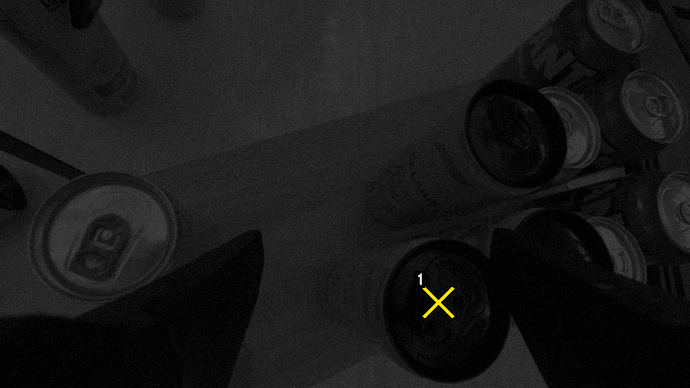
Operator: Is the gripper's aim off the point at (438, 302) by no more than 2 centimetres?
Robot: nope
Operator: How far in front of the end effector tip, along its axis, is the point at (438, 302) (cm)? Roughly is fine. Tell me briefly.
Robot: About 2 centimetres along the axis.
